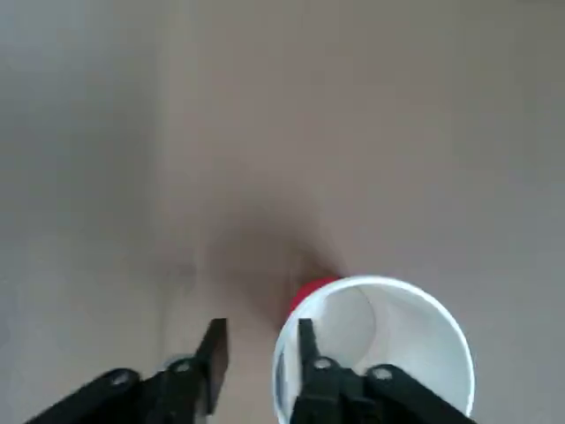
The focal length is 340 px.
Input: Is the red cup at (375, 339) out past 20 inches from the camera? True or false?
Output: False
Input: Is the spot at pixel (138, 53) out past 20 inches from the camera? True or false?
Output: False
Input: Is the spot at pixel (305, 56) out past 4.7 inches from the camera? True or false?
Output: True
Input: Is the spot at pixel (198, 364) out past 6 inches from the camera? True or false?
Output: False
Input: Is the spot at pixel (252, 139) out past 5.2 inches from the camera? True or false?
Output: True
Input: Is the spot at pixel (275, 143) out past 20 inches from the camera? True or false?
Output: False
